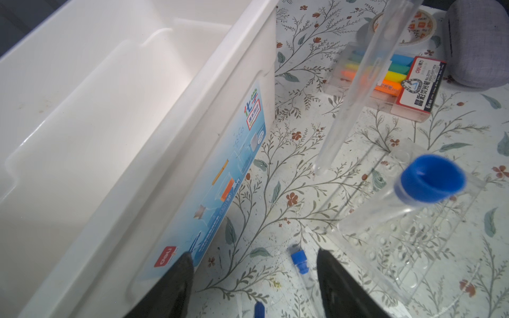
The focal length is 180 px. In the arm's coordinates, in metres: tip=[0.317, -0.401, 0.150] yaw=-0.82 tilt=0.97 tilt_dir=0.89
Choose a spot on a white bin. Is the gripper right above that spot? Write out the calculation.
White bin: pixel (128, 83)
Where the gripper would land: (276, 261)
Offset right in the picture ~ -0.194 m
Offset up in the picture ~ 0.218 m
Picture right, in the arm's axes = (cos(yaw), sin(yaw)) = (cos(-0.82), sin(-0.82)) = (0.682, -0.731)
Picture up, in the arm's axes = (-sin(yaw), cos(yaw)) = (0.731, 0.682)
Move = offset right * picture right + offset up * picture up = -0.194 * (0.682, -0.731) + 0.218 * (0.731, 0.682) = (0.027, 0.290) m
Goal = tip + move = (0.317, -0.401) + (0.027, 0.290) = (0.344, -0.111) m
Length of the move = sqrt(0.027**2 + 0.290**2) = 0.291 m
Lined up (within 0.02 m)? 0.291 >= 0.02, so no
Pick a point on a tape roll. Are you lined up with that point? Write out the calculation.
Tape roll: pixel (421, 29)
Where the gripper would land: (276, 261)
Offset right in the picture ~ 0.260 m
Offset up in the picture ~ 0.310 m
Picture right, in the arm's axes = (cos(yaw), sin(yaw)) = (cos(-0.82), sin(-0.82)) = (0.682, -0.731)
Picture up, in the arm's axes = (-sin(yaw), cos(yaw)) = (0.731, 0.682)
Move = offset right * picture right + offset up * picture up = 0.260 * (0.682, -0.731) + 0.310 * (0.731, 0.682) = (0.404, 0.021) m
Goal = tip + move = (0.317, -0.401) + (0.404, 0.021) = (0.721, -0.380) m
Length of the move = sqrt(0.404**2 + 0.021**2) = 0.405 m
Lined up (within 0.02 m)? 0.405 >= 0.02, so no
